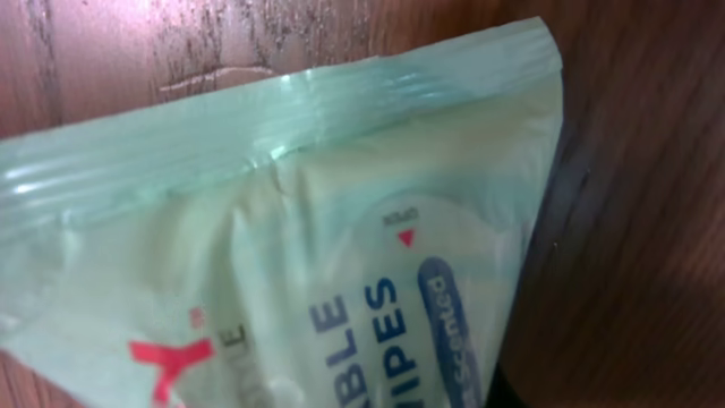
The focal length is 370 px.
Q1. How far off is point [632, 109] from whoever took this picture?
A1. The camera is 7.2 cm from point [632, 109].

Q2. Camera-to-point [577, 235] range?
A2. About 8.4 cm.

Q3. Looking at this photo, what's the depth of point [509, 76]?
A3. Estimated at 7.0 cm.

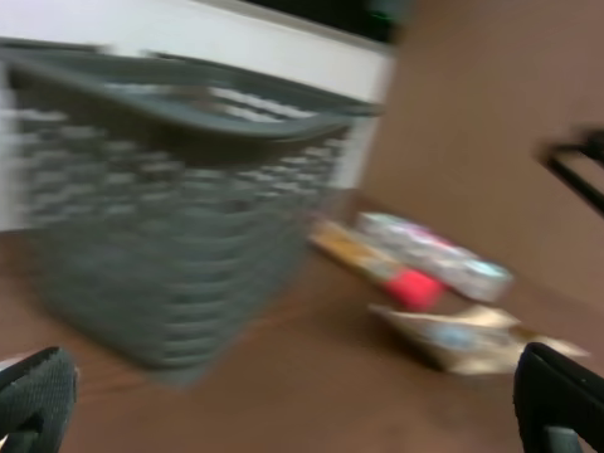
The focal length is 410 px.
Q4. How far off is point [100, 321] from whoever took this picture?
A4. The camera is 39.1 cm from point [100, 321].

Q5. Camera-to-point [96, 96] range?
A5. About 27.3 cm.

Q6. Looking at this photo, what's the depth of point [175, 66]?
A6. Estimated at 55.7 cm.

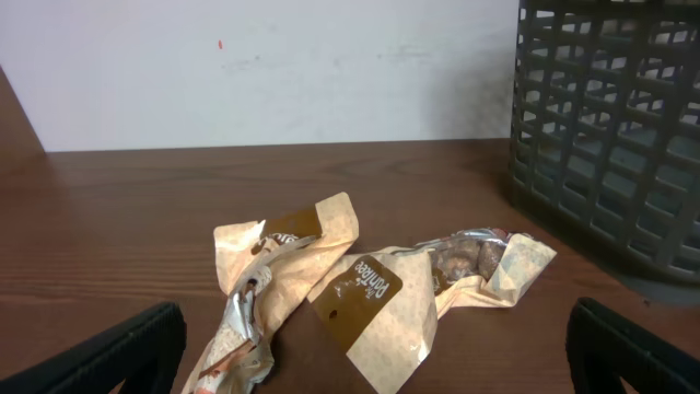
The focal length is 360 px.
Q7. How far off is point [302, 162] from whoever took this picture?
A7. The camera is 56.4 cm from point [302, 162].

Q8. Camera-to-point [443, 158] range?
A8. About 55.9 cm.

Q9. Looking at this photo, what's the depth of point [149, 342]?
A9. Estimated at 7.8 cm.

